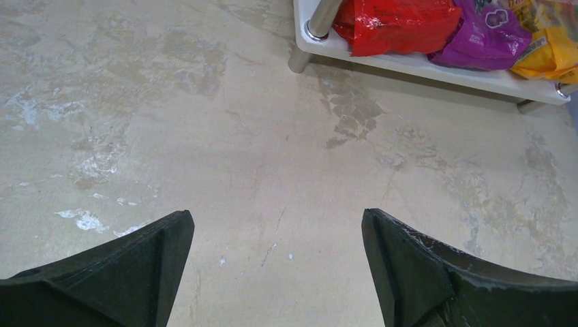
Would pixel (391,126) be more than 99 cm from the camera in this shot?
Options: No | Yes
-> No
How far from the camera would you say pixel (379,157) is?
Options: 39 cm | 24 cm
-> 39 cm
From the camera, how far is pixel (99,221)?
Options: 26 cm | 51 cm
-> 26 cm
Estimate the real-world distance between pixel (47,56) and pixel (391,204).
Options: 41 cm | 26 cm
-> 41 cm
